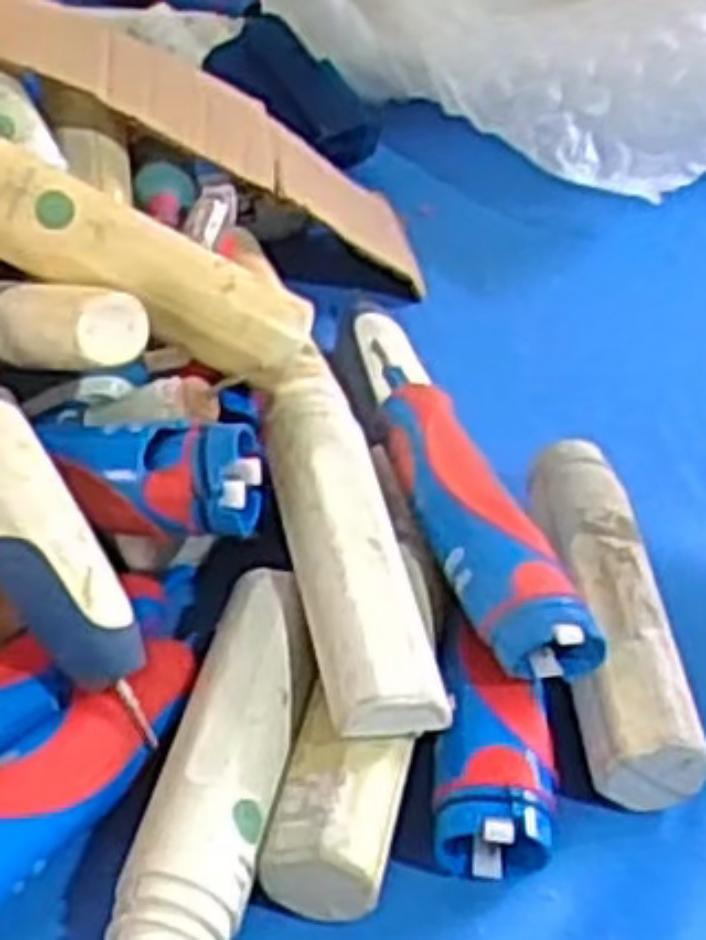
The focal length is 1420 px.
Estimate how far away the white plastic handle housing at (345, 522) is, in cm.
45.5
